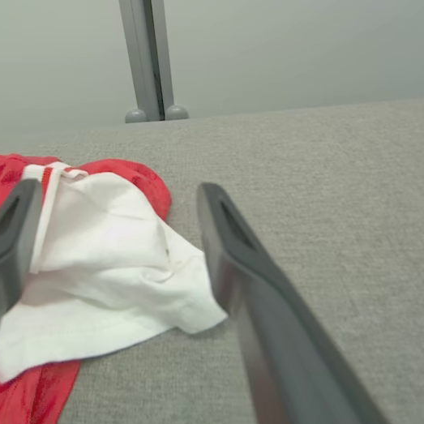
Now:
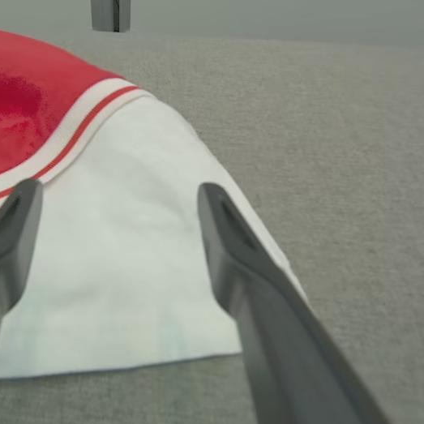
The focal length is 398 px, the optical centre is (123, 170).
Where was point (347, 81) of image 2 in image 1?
[415, 149]
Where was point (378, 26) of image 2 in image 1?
out of view
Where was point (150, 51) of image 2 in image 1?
[206, 142]
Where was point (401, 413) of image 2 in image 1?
out of view
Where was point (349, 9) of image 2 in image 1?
[393, 53]
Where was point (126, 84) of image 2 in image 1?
hidden
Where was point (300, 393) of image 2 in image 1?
on the gripper
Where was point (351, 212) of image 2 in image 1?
out of view
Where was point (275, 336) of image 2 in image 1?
on the gripper
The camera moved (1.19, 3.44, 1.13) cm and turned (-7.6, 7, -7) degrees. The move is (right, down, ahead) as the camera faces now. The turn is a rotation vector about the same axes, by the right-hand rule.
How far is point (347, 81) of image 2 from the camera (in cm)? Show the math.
Same point in image 1: (415, 149)
Lens distortion: too large to triangulate
Estimated depth ≈ 28.3 cm
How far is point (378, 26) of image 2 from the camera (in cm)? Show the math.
Same point in image 1: out of view, so can't triangulate
Estimated depth ≈ 58.8 cm
